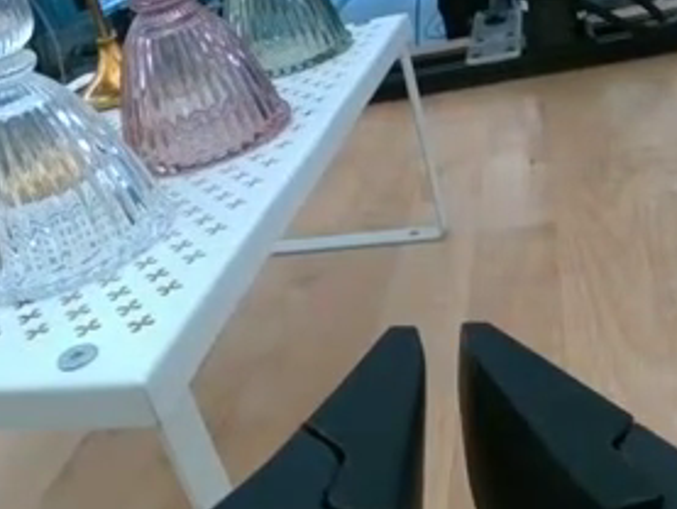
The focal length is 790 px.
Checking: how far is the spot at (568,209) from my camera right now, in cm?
~48.2 centimetres.
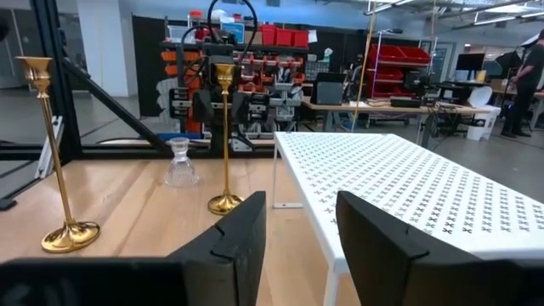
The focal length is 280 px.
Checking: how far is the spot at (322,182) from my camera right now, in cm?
~27.4 centimetres.
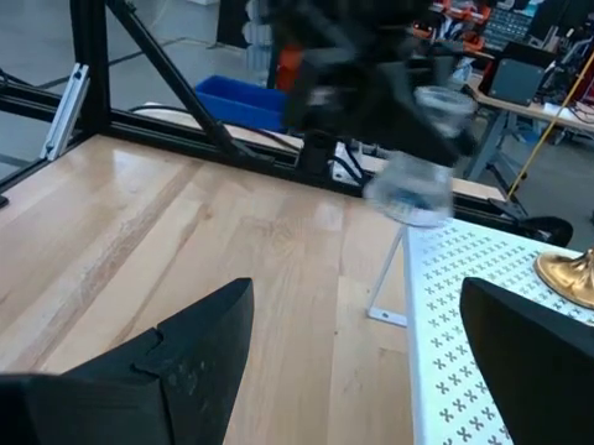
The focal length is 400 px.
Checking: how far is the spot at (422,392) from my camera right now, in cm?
~20.7 centimetres.
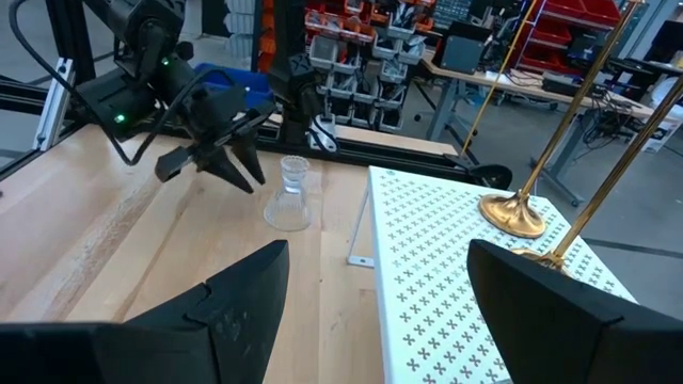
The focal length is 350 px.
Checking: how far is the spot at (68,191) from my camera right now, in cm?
~45.5 centimetres.
